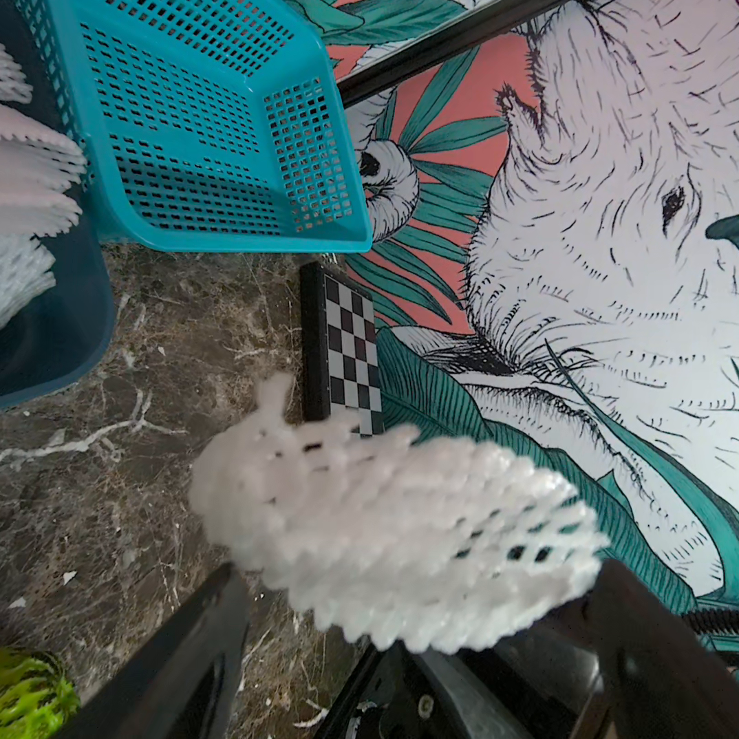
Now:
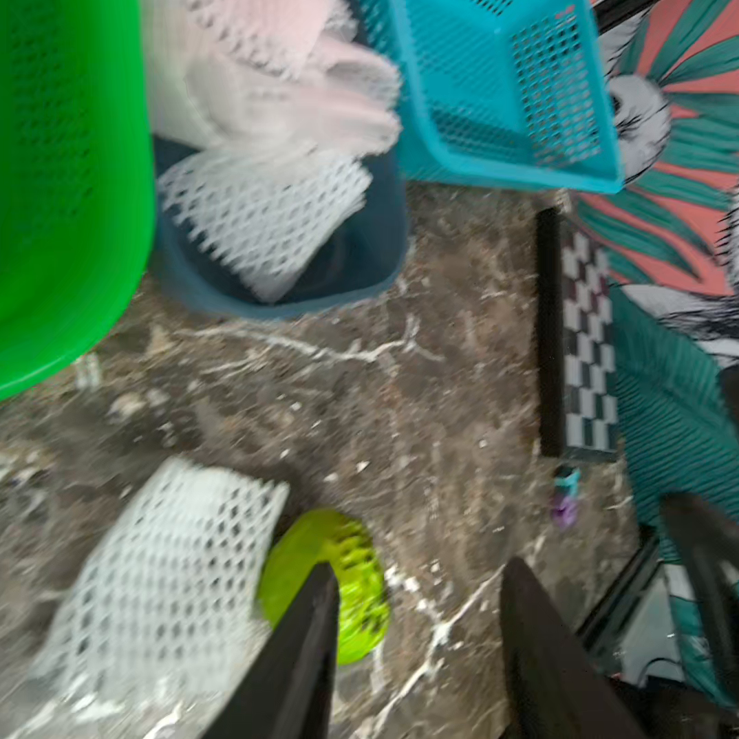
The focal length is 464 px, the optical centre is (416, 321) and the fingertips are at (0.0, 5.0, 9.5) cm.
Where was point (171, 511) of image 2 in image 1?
out of view
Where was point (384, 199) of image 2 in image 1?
[83, 274]
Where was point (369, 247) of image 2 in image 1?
[69, 326]
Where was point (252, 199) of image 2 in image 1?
out of view
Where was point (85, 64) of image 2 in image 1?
out of view
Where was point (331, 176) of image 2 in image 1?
out of view
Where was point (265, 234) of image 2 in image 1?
out of view
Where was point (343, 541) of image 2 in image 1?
[9, 690]
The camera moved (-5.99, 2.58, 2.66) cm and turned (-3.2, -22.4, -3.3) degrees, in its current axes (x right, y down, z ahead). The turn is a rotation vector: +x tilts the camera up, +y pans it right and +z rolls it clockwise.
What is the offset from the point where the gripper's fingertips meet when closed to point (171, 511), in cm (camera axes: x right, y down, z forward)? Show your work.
In image 1: out of view, so can't triangulate
Depth by eye: about 24.2 cm
Right of the camera: about -12.8 cm
Down from the camera: about 9.3 cm
From the fingertips = (right, down, depth) - fingertips = (-12.8, 9.3, 24.2) - (0.0, 5.0, 9.5) = (-12.8, 4.3, 14.7) cm
Is that point where the fingertips would close? no
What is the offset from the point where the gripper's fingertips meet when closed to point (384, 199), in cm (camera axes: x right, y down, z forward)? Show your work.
In image 1: (83, 274)
Lens distortion: small
With the camera's turn undone = (83, 274) rotated by (3.2, 22.4, 3.3) degrees = (308, 246)
Parallax in x = 308 - 384 = -76 px
Pixels from centre = 308 - 416 = -108 px
Depth = (focal length * move right - pixels from centre * move ahead) / parallax = (464 * (-5.99) - (-108) * 2.66) / (-76) = (-2779.36 - (-287.28)) / (-76) = -2492.08 / (-76) = 32.8 cm
Right of the camera: about -2.2 cm
Down from the camera: about -8.1 cm
From the fingertips = (right, down, depth) - fingertips = (-2.2, -8.1, 32.8) - (0.0, 5.0, 9.5) = (-2.2, -13.1, 23.3) cm
Is that point where the fingertips would close? no
